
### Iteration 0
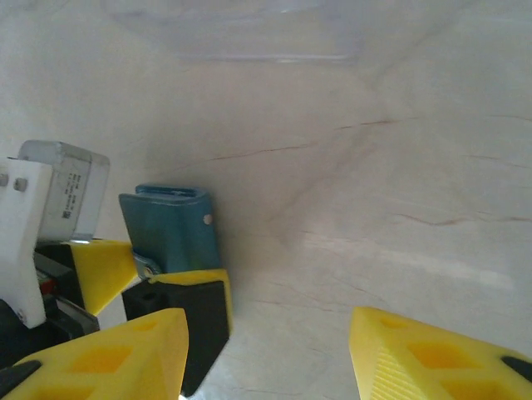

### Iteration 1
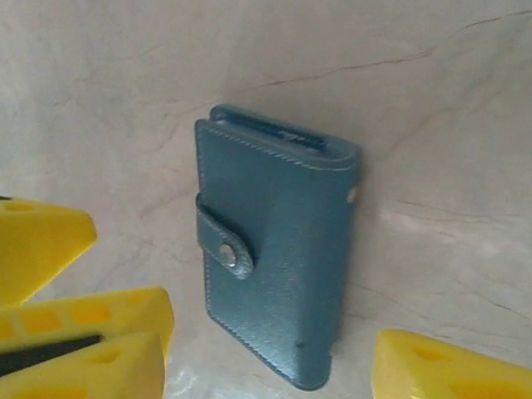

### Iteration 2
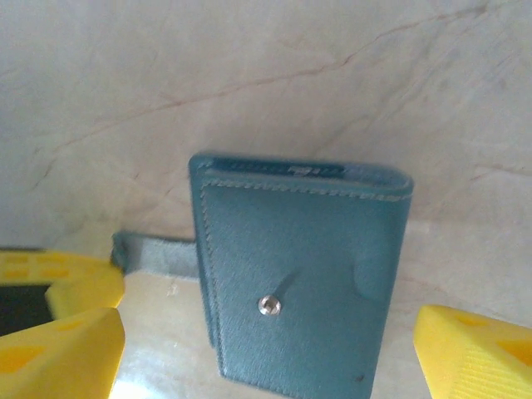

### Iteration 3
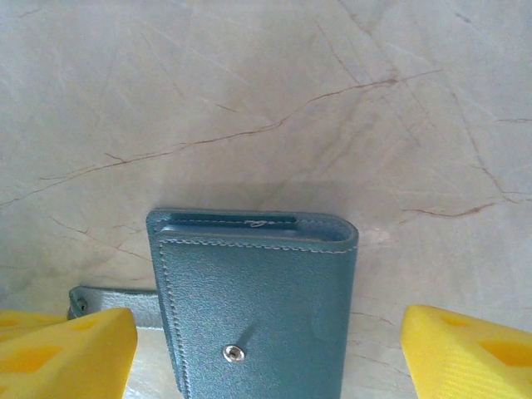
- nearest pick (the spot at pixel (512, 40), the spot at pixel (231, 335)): The spot at pixel (512, 40)
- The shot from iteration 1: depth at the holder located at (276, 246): 7.2 inches
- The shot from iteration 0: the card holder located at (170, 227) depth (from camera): 7.8 inches
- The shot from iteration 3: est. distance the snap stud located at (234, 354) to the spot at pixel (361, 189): 3.2 inches
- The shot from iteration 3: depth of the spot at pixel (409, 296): 5.1 inches
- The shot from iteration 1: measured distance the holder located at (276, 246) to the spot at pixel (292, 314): 1.1 inches
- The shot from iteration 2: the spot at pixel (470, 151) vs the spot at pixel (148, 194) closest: The spot at pixel (470, 151)
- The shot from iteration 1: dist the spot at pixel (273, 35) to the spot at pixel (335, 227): 2.9 inches
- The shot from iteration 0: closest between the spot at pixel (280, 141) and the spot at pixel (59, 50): The spot at pixel (280, 141)
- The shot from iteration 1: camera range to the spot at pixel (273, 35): 6.9 inches
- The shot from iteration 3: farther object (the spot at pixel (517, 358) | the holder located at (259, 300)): The holder located at (259, 300)
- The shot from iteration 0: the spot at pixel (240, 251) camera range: 8.5 inches
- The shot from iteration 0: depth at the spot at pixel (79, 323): 5.4 inches
